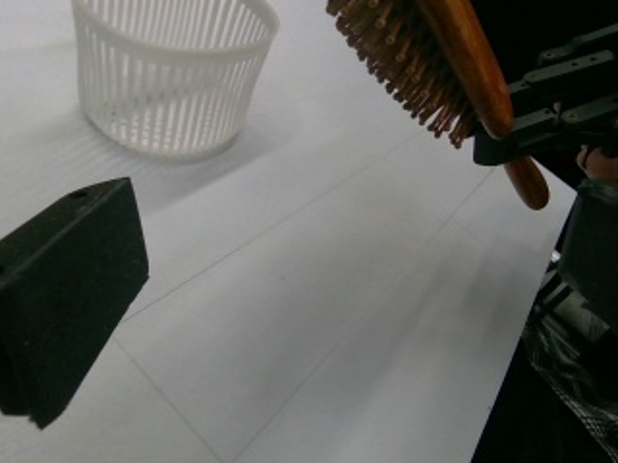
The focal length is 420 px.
Between the point at (x=402, y=242) and the point at (x=313, y=436), the more distant from the lens is the point at (x=402, y=242).
The photo places the point at (x=445, y=315) at a depth of 32.6 cm.
The distance from the point at (x=111, y=342) to the point at (x=313, y=436) is 11.9 cm.
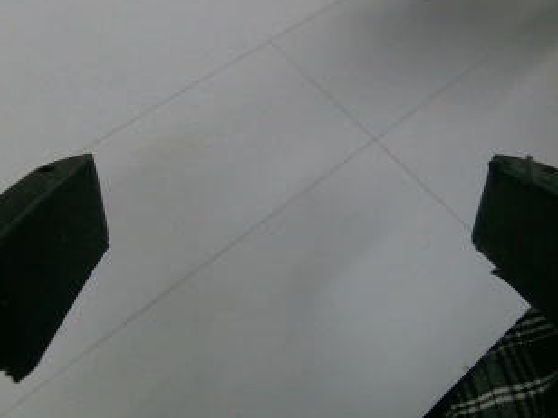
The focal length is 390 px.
Between the point at (x=348, y=286) and the point at (x=111, y=114), the more distant from the lens is the point at (x=111, y=114).
The photo places the point at (x=343, y=152) at a depth of 21.2 cm.
The distance from the point at (x=111, y=114) to the point at (x=299, y=355) is 16.3 cm.
